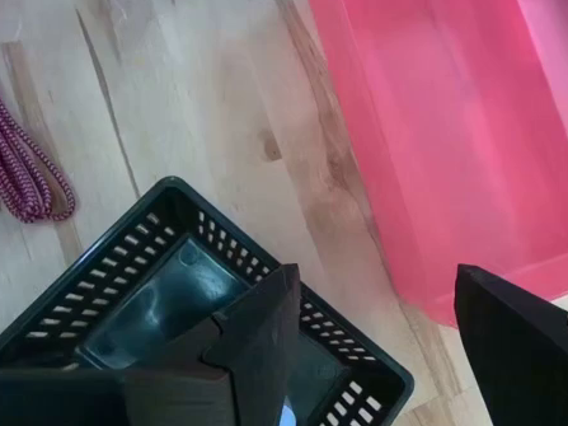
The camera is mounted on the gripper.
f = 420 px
(1) To center the black basket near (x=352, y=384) on the gripper's axis, what sideways and vertical motion is required? Reply in plain English.
Solution: The horizontal and vertical correction to target the black basket is 0.7 cm to the left and 11.5 cm down.
(2) From the wrist camera view, how far is the pink bin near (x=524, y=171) from the fingertips? Reply in plain English.
Solution: The distance from the fingertips to the pink bin is 23.0 cm.
(3) Where along the depth axis is the black basket, counting from the camera? Reply in plain English.
Solution: From the lens, the black basket is about 23.2 cm away.
